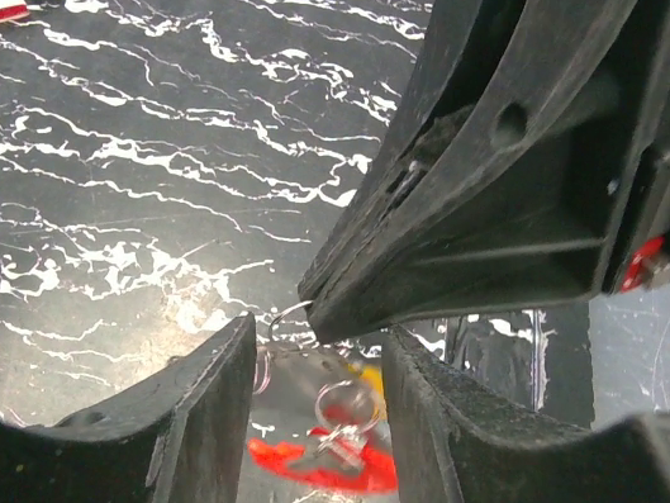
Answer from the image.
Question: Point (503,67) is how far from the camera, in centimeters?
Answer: 10.2 cm, roughly.

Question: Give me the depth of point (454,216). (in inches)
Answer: Point (454,216) sits about 4.9 in away.

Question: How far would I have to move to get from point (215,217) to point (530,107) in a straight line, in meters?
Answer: The distance is about 0.352 m.

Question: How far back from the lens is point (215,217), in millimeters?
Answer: It's roughly 420 mm from the lens.

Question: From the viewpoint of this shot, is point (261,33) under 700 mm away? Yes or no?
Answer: Yes

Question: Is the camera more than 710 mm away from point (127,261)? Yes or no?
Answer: No

